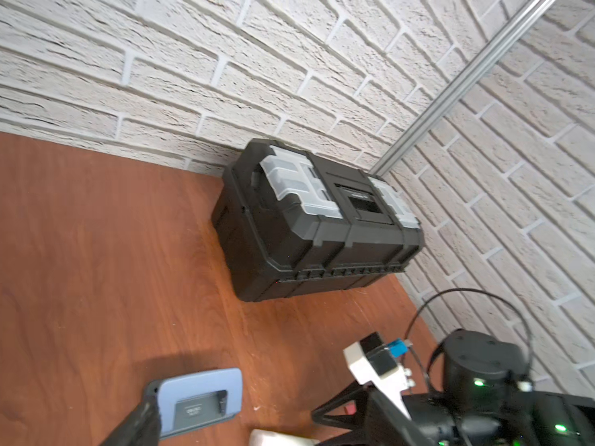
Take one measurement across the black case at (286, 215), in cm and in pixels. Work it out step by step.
Real size ≈ 33.0 cm
Edges: (214, 225), (384, 202)
Apparent size = √((384 − 214)² + (225 − 202)²) = 172 px
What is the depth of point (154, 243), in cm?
43.8
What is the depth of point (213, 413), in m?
0.325
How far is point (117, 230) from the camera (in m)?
0.418
